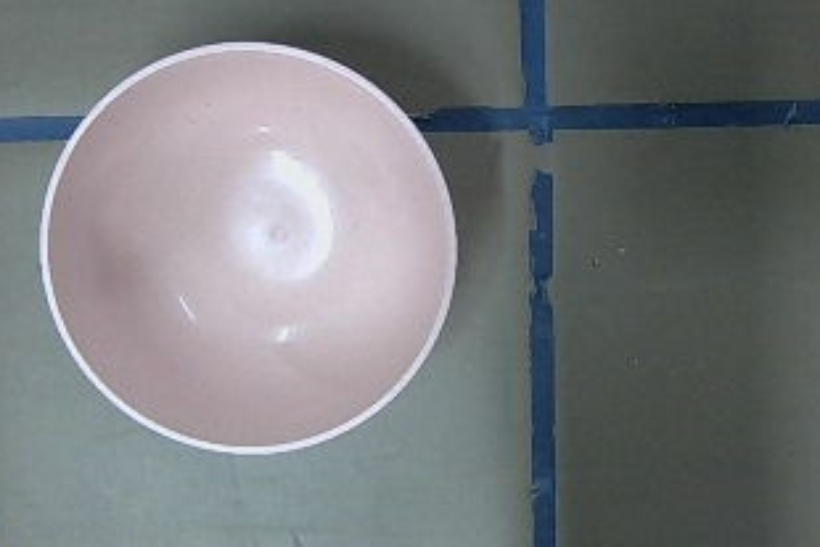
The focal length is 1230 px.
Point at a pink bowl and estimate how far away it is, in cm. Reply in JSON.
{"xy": [247, 249], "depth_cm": 50.2}
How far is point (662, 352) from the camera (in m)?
0.515
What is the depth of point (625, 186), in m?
0.508
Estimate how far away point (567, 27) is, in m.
0.501
